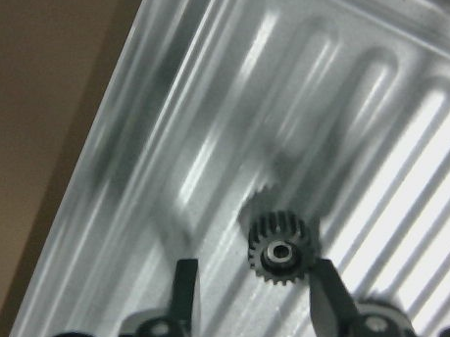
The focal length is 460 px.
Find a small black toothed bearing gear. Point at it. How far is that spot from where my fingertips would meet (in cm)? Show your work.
Where the fingertips would meet: pixel (254, 286), depth ≈ 16.0 cm
Small black toothed bearing gear: pixel (280, 244), depth ≈ 14.8 cm
Forward = object depth − fingertip depth = 14.8 − 16.0 = -1.2 cm
Right of the fingertips ≈ 0.8 cm
Down from the fingertips ≈ -1.8 cm
Straight-line distance = √(forward² + right² + down²) = √((-1.2)² + 0.8² + (-1.8)²) = 2.3 cm
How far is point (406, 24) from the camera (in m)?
0.13
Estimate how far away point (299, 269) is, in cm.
14.8
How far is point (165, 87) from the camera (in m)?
0.14
